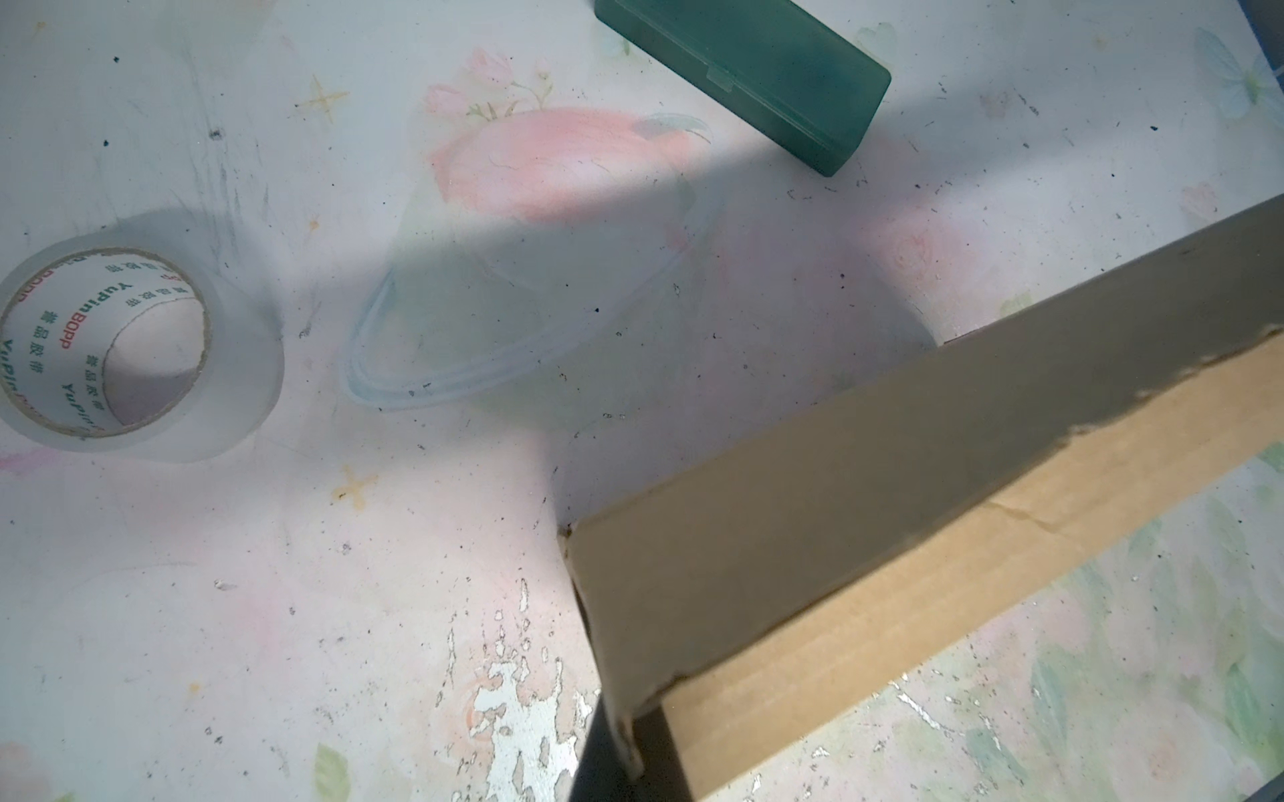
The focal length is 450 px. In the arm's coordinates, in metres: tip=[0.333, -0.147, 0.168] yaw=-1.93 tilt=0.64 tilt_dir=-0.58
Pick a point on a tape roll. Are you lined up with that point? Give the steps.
Tape roll: pixel (100, 302)
Spot straight below the gripper: (571, 582)
Offset right in the picture ≈ -0.232 m
Offset up in the picture ≈ 0.133 m
Picture right, in the arm's axes = (cos(yaw), sin(yaw)) = (cos(-1.93), sin(-1.93)) = (-0.352, -0.936)
Picture up, in the arm's axes = (-sin(yaw), cos(yaw)) = (0.936, -0.352)
Move = offset right × picture right + offset up × picture up = -0.232 × (-0.352, -0.936) + 0.133 × (0.936, -0.352) = (0.206, 0.170) m
Goal = tip + move = (0.333, -0.147) + (0.206, 0.170) = (0.539, 0.023) m
Distance to move = √(0.206² + 0.170²) = 0.267 m
Lined up (within 0.02 m)? 0.267 ≥ 0.02, so no
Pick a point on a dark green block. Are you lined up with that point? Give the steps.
Dark green block: pixel (756, 51)
Spot straight below the gripper: (571, 582)
Offset right in the picture ≈ 0.114 m
Offset up in the picture ≈ 0.314 m
Picture right, in the arm's axes = (cos(yaw), sin(yaw)) = (cos(-1.93), sin(-1.93)) = (-0.352, -0.936)
Picture up, in the arm's axes = (-sin(yaw), cos(yaw)) = (0.936, -0.352)
Move = offset right × picture right + offset up × picture up = 0.114 × (-0.352, -0.936) + 0.314 × (0.936, -0.352) = (0.254, -0.217) m
Goal = tip + move = (0.333, -0.147) + (0.254, -0.217) = (0.587, -0.364) m
Distance to move = √(0.254² + (-0.217)²) = 0.334 m
Lined up (within 0.02 m)? 0.334 ≥ 0.02, so no
